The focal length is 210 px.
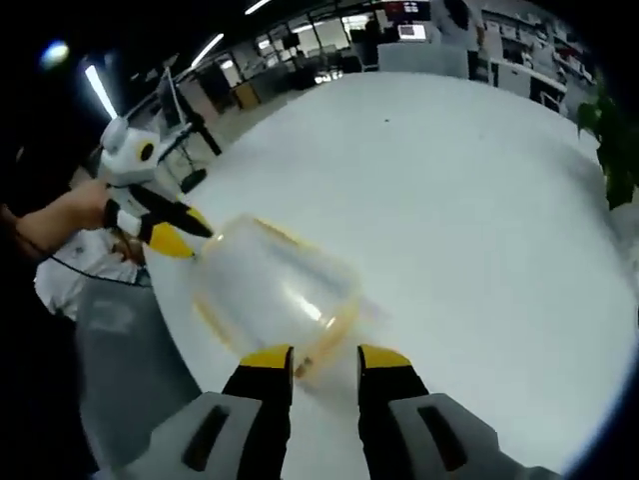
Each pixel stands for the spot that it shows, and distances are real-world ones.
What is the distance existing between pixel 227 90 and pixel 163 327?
5.47m

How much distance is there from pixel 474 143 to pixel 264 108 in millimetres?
4370

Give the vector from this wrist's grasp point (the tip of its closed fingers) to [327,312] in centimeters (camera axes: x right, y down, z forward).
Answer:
(-0.5, 1.3, 8.4)

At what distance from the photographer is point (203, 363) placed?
215 mm

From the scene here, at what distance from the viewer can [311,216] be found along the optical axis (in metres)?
0.30

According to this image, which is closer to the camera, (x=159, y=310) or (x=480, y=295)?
(x=480, y=295)

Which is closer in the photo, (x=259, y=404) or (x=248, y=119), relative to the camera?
(x=259, y=404)

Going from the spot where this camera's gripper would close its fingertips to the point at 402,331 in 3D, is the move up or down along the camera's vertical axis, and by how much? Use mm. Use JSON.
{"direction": "down", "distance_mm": 24}

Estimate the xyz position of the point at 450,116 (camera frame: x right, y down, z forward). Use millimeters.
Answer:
(298, -300, 354)

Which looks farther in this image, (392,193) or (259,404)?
(392,193)

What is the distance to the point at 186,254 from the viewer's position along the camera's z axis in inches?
6.91

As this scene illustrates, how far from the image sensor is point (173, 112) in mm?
493

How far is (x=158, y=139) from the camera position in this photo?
0.18 m

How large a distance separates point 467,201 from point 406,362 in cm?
24.0

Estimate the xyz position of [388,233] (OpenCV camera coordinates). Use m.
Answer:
(0.079, -0.015, 0.241)

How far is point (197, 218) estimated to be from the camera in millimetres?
229

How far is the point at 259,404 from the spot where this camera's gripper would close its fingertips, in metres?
0.08

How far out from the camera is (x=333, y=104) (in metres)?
0.55

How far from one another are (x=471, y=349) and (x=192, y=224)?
33.5cm

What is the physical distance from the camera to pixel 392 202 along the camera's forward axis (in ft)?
0.87

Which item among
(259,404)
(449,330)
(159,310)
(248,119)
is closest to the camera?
(259,404)

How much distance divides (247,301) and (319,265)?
0.340ft

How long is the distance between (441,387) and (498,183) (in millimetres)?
284

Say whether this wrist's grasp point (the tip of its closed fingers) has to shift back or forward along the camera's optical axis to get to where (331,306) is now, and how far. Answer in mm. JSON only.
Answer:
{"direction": "forward", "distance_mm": 86}

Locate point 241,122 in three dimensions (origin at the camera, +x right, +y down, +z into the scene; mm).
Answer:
(-1582, -2414, 3405)

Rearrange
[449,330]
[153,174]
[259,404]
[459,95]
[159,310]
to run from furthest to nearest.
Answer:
[459,95] → [159,310] → [153,174] → [449,330] → [259,404]

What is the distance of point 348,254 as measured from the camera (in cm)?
24.2
